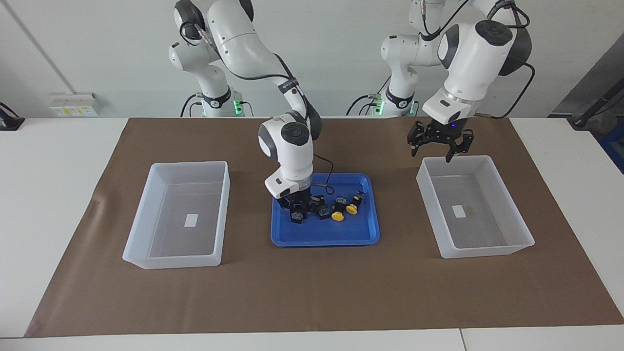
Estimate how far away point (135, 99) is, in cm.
190.8
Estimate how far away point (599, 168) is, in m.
1.133
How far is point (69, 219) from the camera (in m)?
0.949
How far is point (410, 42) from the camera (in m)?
1.109
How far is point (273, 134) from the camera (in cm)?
74.9
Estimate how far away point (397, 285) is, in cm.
85.3
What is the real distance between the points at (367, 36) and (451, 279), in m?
1.308
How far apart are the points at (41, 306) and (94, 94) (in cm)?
149.1
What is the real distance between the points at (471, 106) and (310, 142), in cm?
35.7
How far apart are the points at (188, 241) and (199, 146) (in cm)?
38.7
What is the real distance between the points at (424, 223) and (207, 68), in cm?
97.2
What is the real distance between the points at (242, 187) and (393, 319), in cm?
61.9
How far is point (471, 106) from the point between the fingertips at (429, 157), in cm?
20.8
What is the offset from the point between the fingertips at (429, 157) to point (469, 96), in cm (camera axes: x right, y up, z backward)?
0.4, 11.3, 19.7
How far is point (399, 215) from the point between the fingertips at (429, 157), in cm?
25.4
